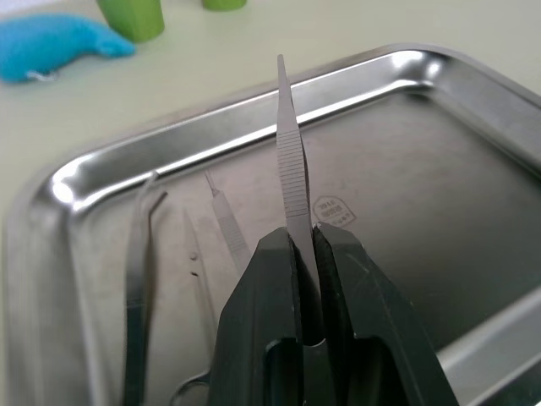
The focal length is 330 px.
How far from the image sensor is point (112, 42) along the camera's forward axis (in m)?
0.29

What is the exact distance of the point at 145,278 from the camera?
16.4 cm

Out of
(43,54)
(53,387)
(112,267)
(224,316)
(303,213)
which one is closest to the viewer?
(224,316)

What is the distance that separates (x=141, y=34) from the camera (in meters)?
0.34

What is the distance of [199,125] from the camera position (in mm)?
198

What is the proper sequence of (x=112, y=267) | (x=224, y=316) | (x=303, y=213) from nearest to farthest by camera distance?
1. (x=224, y=316)
2. (x=303, y=213)
3. (x=112, y=267)

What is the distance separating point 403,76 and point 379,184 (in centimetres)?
10.5

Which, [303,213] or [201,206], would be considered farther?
[201,206]

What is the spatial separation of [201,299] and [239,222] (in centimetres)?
4.6

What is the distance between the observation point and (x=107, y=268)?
6.63 inches

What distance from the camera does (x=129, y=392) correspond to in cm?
12.6

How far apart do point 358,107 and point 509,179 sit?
0.350 ft

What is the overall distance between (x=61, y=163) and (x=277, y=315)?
16.5 cm

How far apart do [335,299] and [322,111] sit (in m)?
0.19

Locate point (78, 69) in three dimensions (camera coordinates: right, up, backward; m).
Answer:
(-0.180, 0.124, -0.305)

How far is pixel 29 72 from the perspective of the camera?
0.27 meters

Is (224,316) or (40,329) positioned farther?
(40,329)

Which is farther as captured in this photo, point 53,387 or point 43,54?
point 43,54

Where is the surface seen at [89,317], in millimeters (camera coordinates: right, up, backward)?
(-82, -51, -148)

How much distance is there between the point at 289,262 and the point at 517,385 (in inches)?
4.43

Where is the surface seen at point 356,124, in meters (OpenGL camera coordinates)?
(0.059, 0.055, -0.232)

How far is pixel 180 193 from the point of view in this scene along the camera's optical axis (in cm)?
19.7

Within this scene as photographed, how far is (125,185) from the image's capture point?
19.7cm
